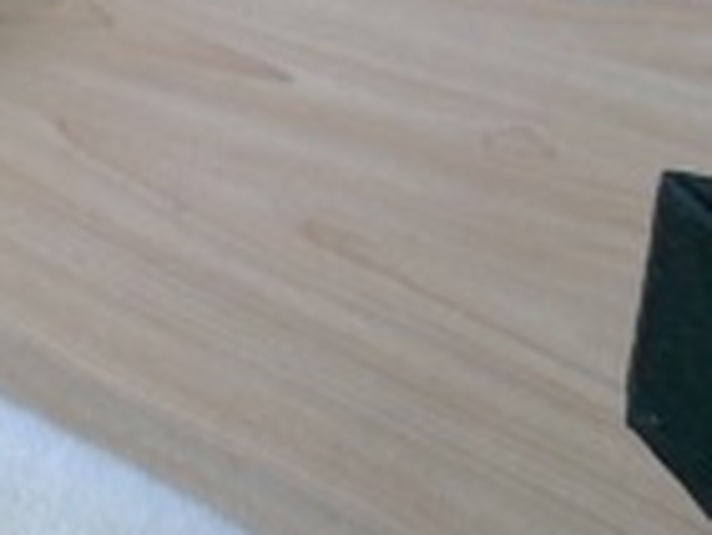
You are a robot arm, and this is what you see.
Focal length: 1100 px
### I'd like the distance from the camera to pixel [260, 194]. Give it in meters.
The distance from the camera to pixel [260, 194] is 0.313 m.

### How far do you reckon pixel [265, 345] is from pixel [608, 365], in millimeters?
Measured in 3D, the distance from pixel [265, 345] to pixel [608, 365] is 81 mm.

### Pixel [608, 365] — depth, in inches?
Measured from the camera, pixel [608, 365] is 10.8 in away.

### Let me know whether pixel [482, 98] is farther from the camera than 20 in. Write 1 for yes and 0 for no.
0

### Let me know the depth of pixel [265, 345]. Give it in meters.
Measured from the camera, pixel [265, 345] is 0.279 m away.

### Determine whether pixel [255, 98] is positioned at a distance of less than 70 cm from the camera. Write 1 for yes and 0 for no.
1

